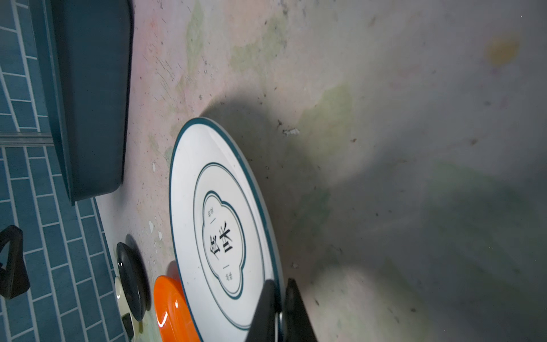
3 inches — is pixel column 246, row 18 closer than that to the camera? No.
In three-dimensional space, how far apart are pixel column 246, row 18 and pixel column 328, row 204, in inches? 4.7
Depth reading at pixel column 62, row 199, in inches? 25.2
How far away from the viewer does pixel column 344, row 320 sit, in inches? 4.2
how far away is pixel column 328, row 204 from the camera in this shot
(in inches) 4.0
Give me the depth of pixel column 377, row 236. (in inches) 3.5
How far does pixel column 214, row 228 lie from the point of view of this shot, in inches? 6.5
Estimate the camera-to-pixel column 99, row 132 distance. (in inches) 10.9
